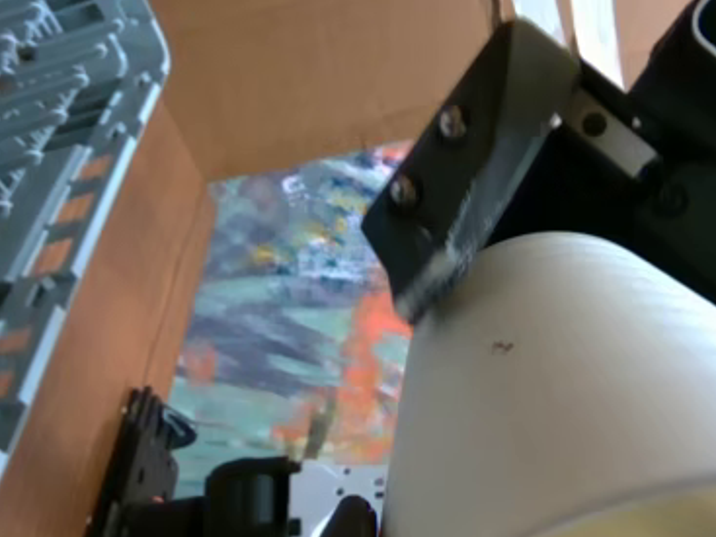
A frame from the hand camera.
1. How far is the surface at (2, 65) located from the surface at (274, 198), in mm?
Around 540 mm.
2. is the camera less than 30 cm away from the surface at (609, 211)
Yes.
